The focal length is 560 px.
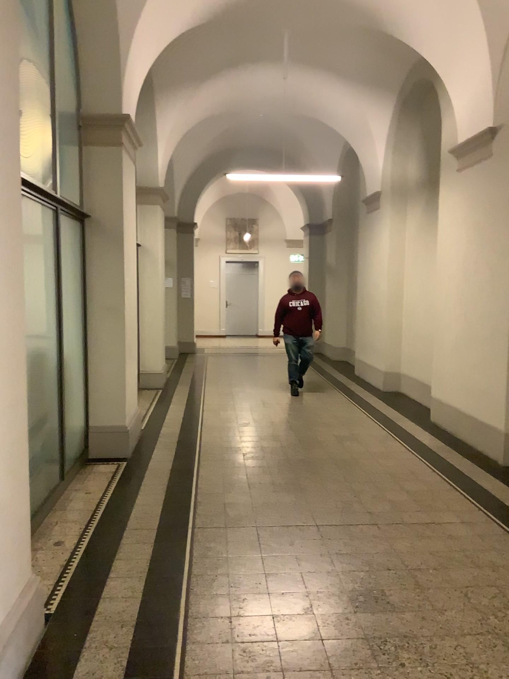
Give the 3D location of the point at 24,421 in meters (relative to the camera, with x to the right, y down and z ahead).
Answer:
(-0.94, 0.37, 2.31)

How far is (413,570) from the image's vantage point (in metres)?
3.10

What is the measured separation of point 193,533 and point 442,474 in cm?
221

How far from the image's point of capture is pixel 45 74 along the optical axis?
3869mm

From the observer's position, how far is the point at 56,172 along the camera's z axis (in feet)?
13.9

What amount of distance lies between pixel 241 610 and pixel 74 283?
8.94 ft

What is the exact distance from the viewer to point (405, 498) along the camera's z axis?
4.13m

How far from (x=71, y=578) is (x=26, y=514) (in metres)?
0.84

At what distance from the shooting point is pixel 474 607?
2.77 metres

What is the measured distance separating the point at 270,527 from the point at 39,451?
173 cm

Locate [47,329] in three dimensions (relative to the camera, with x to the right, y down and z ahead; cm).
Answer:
(-151, -2, 413)

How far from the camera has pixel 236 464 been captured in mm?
4879

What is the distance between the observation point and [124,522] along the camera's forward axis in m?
3.68

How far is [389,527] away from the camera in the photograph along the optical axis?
11.9ft

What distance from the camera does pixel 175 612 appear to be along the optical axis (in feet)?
8.79

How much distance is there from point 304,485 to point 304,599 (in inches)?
62.6

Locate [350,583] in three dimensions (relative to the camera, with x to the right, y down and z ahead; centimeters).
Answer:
(51, 132, 296)
